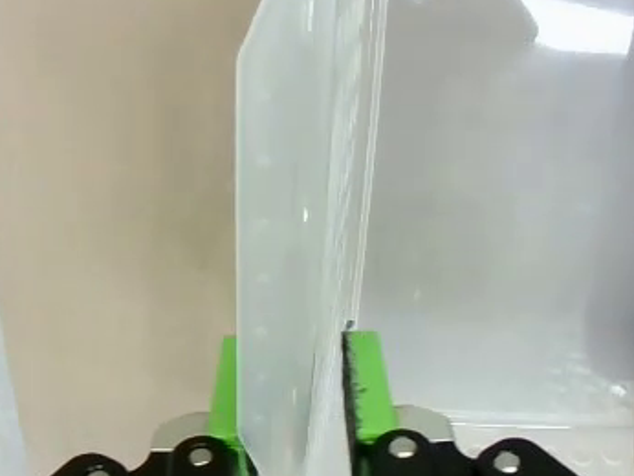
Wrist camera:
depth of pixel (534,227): 180 millimetres
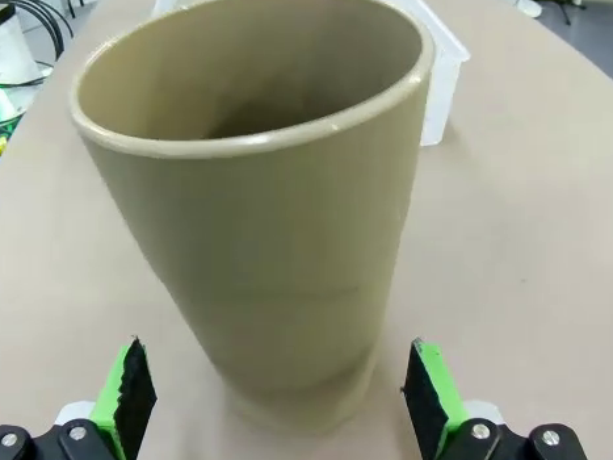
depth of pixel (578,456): 81 millimetres
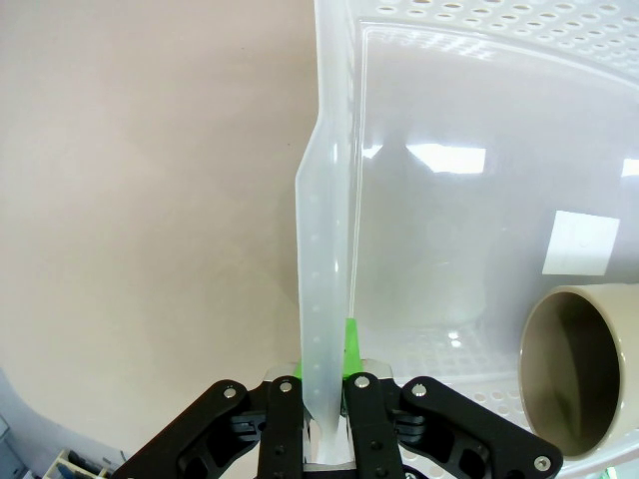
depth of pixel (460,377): 217 millimetres
